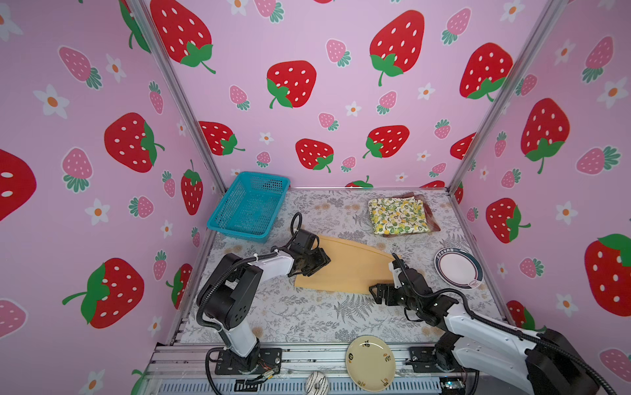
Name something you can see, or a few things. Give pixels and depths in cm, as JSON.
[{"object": "red plaid skirt", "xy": [432, 225], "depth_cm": 107.6}, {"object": "teal plastic basket", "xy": [249, 210], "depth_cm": 115.8}, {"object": "cream plate", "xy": [370, 362], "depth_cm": 75.0}]
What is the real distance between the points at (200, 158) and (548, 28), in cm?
132.3
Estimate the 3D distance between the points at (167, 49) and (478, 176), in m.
1.29
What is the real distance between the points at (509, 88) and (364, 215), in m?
0.72
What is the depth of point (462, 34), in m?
0.77
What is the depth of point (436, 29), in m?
0.76
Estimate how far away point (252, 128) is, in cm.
101.7
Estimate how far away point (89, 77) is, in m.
0.57
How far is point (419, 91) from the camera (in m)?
0.91
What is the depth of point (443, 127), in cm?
101.9
